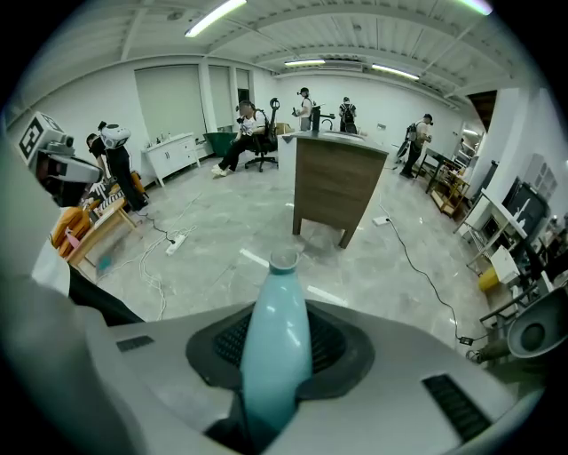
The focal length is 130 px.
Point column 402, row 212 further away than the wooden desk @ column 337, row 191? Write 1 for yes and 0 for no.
1

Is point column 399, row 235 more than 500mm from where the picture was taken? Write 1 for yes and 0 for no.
1

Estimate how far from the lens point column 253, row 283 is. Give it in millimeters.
848mm

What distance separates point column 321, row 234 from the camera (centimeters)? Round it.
114cm

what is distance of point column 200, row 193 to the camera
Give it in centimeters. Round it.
172cm

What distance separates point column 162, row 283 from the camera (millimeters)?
805mm

